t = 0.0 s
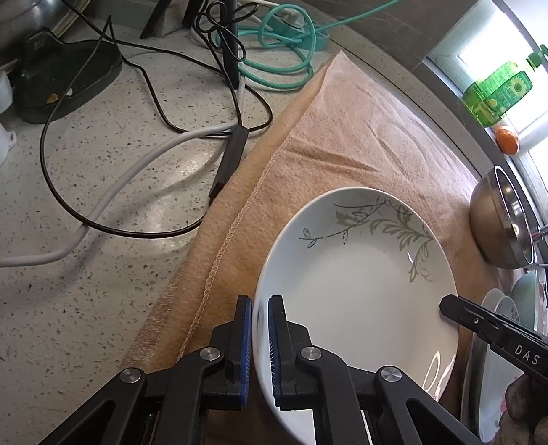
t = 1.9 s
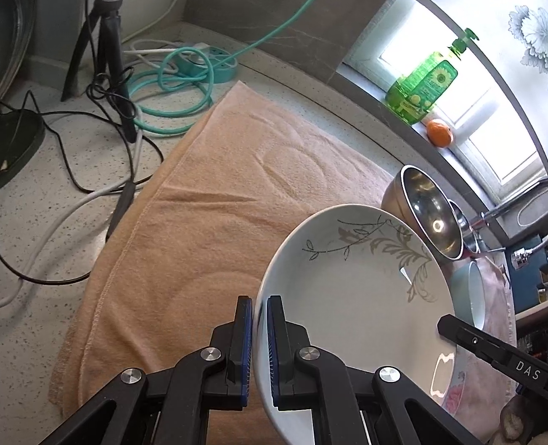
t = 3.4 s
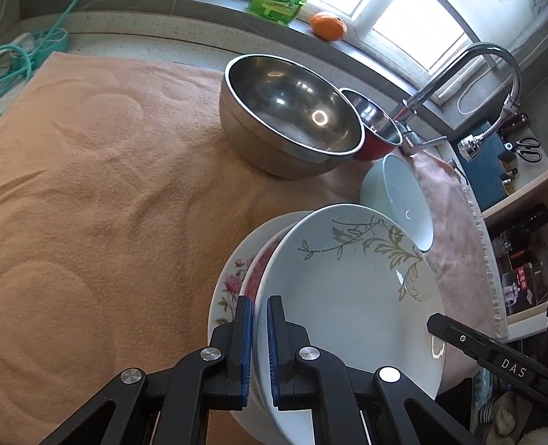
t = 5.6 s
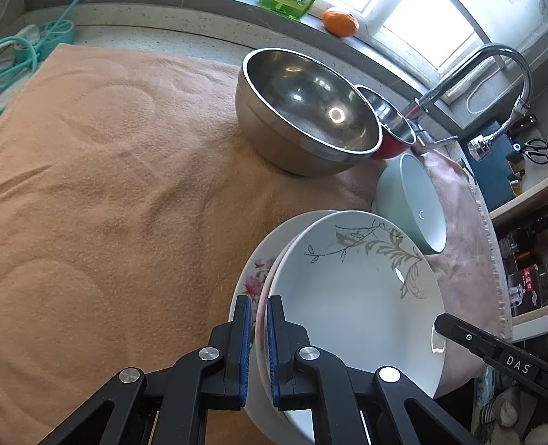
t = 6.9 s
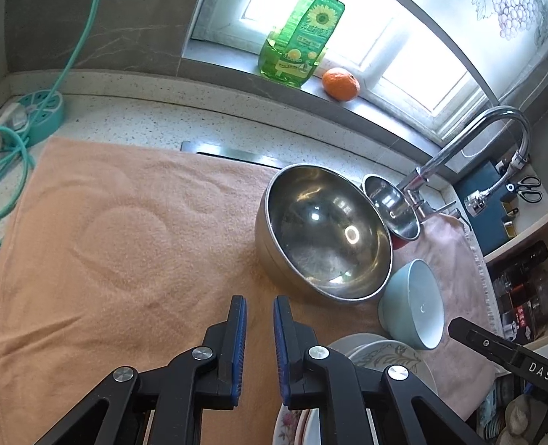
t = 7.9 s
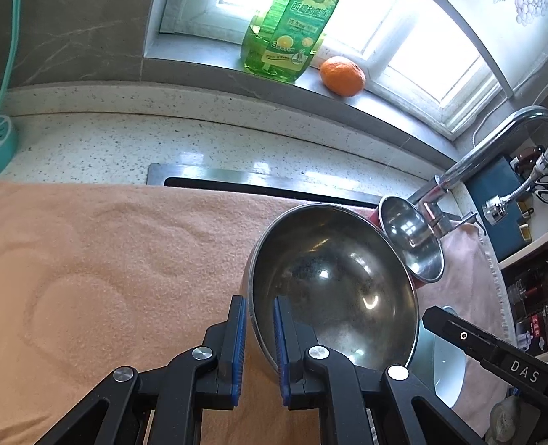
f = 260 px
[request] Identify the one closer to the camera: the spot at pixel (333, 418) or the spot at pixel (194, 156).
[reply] The spot at pixel (333, 418).
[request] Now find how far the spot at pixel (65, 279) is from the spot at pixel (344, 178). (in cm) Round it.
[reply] Roughly 40 centimetres.
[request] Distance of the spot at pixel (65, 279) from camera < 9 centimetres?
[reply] Nope.
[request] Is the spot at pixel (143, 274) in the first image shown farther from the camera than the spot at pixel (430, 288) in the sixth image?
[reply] Nope.
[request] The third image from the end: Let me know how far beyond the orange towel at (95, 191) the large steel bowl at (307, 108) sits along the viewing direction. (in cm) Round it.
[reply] Roughly 9 centimetres.
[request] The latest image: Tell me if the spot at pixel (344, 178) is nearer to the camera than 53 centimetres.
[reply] Yep.
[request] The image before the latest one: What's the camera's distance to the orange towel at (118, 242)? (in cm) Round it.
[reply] Roughly 20 centimetres.
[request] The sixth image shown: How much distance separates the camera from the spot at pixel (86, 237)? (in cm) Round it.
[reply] Roughly 17 centimetres.
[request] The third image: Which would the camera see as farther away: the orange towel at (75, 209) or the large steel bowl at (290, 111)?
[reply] The large steel bowl.
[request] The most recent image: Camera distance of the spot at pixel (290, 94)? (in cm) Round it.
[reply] Roughly 35 centimetres.
